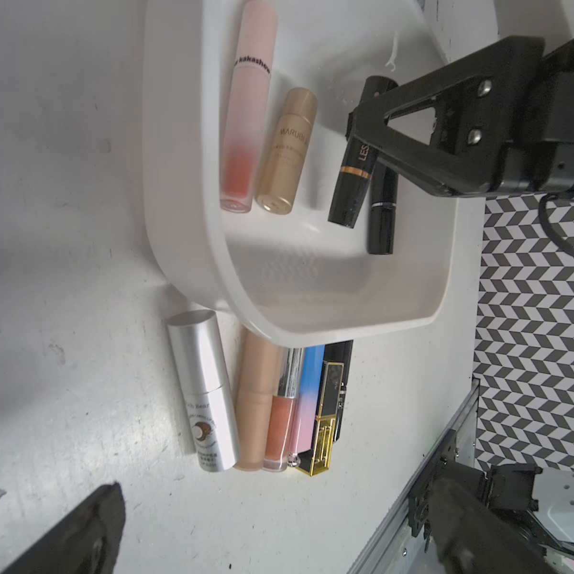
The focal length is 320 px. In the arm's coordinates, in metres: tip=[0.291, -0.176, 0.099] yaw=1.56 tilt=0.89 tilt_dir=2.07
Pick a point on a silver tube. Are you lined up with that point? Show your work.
Silver tube: at (206, 392)
Spot straight below the gripper: (134, 413)
Offset right in the picture: about 0.026 m
Offset up in the picture: about 0.008 m
Picture right, in the arm's axes = (cos(yaw), sin(yaw)) = (cos(1.56), sin(1.56)) = (0.011, 1.000)
Picture up, in the arm's axes = (-sin(yaw), cos(yaw)) = (-1.000, 0.011)
Move = offset right * picture right + offset up * picture up = 0.026 * (0.011, 1.000) + 0.008 * (-1.000, 0.011) = (-0.008, 0.026) m
New position = tip + move = (0.291, -0.176) + (-0.008, 0.026) = (0.283, -0.150) m
Length of the move = sqrt((-0.008)^2 + 0.026^2) = 0.027 m
Lined up (within 0.02 m)? 0.027 >= 0.02, so no
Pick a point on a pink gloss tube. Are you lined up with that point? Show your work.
Pink gloss tube: at (246, 115)
Spot straight below the gripper: (134, 413)
Offset right in the picture: about 0.055 m
Offset up in the picture: about 0.140 m
Picture right, in the arm's axes = (cos(yaw), sin(yaw)) = (cos(1.56), sin(1.56)) = (0.011, 1.000)
Picture up, in the arm's axes = (-sin(yaw), cos(yaw)) = (-1.000, 0.011)
Move = offset right * picture right + offset up * picture up = 0.055 * (0.011, 1.000) + 0.140 * (-1.000, 0.011) = (-0.139, 0.057) m
New position = tip + move = (0.291, -0.176) + (-0.139, 0.057) = (0.152, -0.119) m
Length of the move = sqrt((-0.139)^2 + 0.057^2) = 0.150 m
Lined up (within 0.02 m)? 0.150 >= 0.02, so no
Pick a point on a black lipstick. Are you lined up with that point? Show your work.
Black lipstick: at (351, 189)
Spot straight below the gripper: (134, 413)
Offset right in the picture: about 0.119 m
Offset up in the picture: about 0.111 m
Picture right, in the arm's axes = (cos(yaw), sin(yaw)) = (cos(1.56), sin(1.56)) = (0.011, 1.000)
Picture up, in the arm's axes = (-sin(yaw), cos(yaw)) = (-1.000, 0.011)
Move = offset right * picture right + offset up * picture up = 0.119 * (0.011, 1.000) + 0.111 * (-1.000, 0.011) = (-0.110, 0.120) m
New position = tip + move = (0.291, -0.176) + (-0.110, 0.120) = (0.181, -0.056) m
Length of the move = sqrt((-0.110)^2 + 0.120^2) = 0.163 m
Lined up (within 0.02 m)? 0.163 >= 0.02, so no
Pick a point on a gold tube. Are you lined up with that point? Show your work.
Gold tube: at (286, 149)
Spot straight below the gripper: (134, 413)
Offset right in the picture: about 0.085 m
Offset up in the picture: about 0.130 m
Picture right, in the arm's axes = (cos(yaw), sin(yaw)) = (cos(1.56), sin(1.56)) = (0.011, 1.000)
Picture up, in the arm's axes = (-sin(yaw), cos(yaw)) = (-1.000, 0.011)
Move = offset right * picture right + offset up * picture up = 0.085 * (0.011, 1.000) + 0.130 * (-1.000, 0.011) = (-0.129, 0.086) m
New position = tip + move = (0.291, -0.176) + (-0.129, 0.086) = (0.162, -0.090) m
Length of the move = sqrt((-0.129)^2 + 0.086^2) = 0.155 m
Lined up (within 0.02 m)? 0.155 >= 0.02, so no
